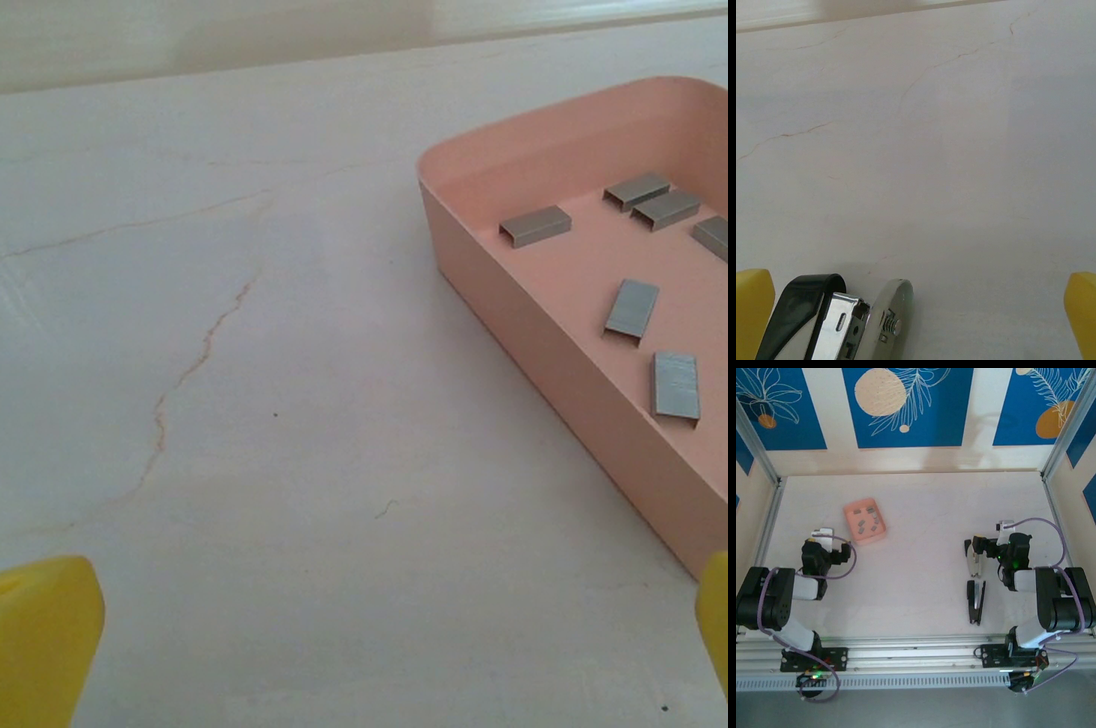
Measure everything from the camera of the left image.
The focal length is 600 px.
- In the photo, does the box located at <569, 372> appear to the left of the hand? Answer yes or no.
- No
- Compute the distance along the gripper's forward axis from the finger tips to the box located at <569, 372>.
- Estimated 0.077 meters.
